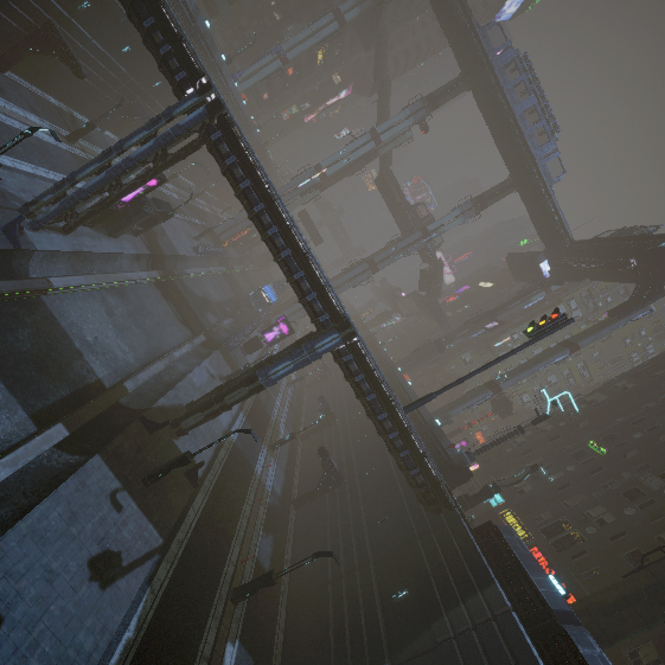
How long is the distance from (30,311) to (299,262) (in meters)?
13.4

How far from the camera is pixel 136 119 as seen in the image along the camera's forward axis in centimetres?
3669

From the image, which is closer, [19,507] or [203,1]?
[19,507]

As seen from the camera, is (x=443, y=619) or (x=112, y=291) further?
(x=112, y=291)

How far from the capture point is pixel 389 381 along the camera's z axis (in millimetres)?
47847

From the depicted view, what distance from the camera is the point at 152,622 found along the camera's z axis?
14113mm

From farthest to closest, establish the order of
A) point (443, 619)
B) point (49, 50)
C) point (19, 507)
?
point (49, 50) > point (443, 619) > point (19, 507)

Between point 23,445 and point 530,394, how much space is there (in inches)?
3061

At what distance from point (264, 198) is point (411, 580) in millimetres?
21580

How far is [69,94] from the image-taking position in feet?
103

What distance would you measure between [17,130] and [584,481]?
49.8 metres

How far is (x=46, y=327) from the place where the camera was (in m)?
18.4

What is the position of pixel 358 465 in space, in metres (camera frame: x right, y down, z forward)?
(2.22, 11.67, 33.46)

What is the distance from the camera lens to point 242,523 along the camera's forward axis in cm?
2338

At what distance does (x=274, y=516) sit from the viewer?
27823 mm

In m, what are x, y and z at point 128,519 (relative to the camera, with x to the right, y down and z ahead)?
(-8.54, 7.82, 15.56)

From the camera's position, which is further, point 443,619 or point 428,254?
point 428,254

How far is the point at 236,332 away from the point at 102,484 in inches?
1131

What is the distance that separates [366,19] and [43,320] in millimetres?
68822

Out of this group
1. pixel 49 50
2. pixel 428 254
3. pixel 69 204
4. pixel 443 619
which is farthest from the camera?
pixel 428 254

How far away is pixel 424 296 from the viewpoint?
77.8m

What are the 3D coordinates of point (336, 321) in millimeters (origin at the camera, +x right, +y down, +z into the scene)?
(148, -584, 20830)

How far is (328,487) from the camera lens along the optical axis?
3149 centimetres
